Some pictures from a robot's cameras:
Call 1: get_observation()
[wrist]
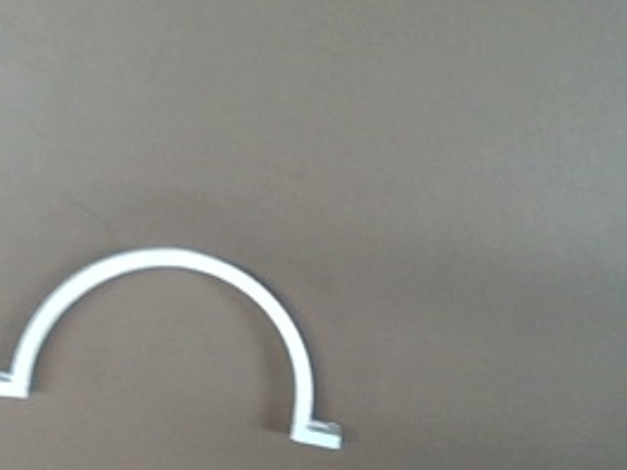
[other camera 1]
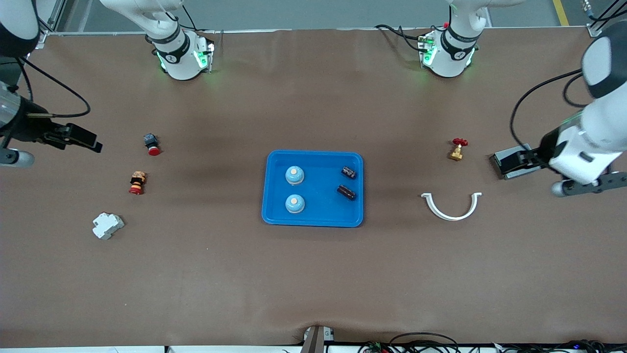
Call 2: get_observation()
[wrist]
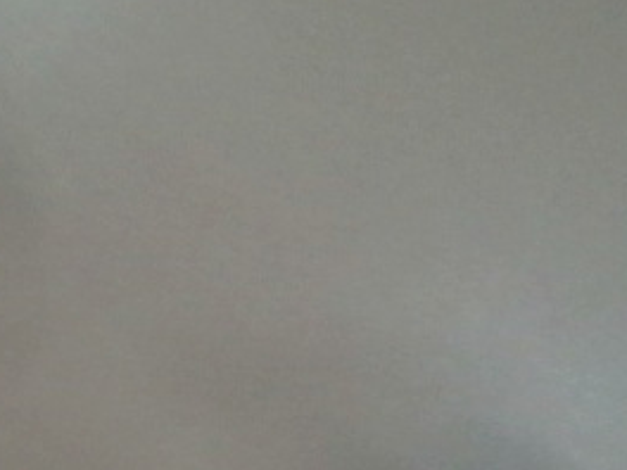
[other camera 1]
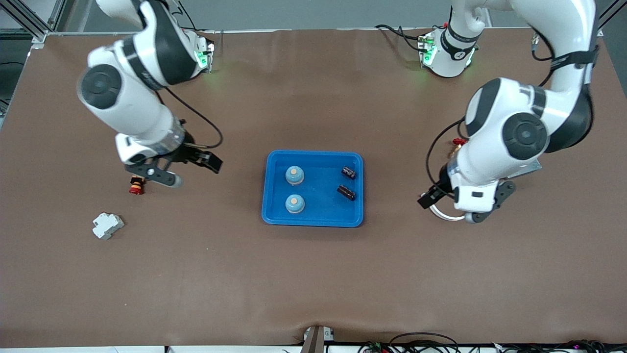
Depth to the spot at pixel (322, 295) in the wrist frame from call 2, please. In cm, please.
40.5

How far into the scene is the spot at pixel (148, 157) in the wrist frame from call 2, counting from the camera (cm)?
39.0

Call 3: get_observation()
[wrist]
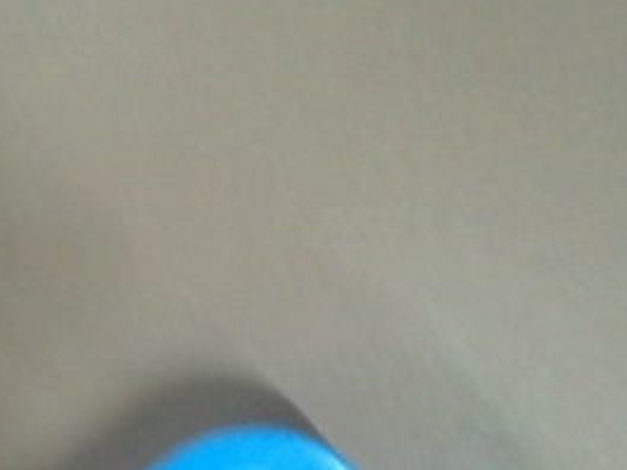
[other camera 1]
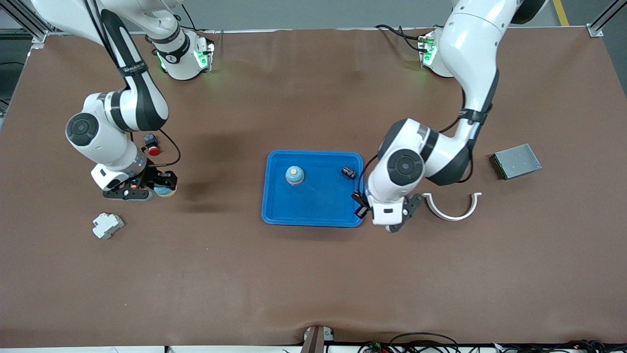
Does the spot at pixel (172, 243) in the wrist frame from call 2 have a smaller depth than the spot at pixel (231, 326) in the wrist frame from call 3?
no

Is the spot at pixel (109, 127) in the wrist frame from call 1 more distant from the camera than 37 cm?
yes

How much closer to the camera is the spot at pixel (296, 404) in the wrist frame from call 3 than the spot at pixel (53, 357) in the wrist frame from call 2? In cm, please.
11.3

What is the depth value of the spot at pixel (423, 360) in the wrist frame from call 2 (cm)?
41.3

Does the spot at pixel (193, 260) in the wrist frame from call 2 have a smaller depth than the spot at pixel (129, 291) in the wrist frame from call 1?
yes

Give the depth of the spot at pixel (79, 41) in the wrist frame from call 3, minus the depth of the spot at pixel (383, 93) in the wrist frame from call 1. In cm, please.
-25.1

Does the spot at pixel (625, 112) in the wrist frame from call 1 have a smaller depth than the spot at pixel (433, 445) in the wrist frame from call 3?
no

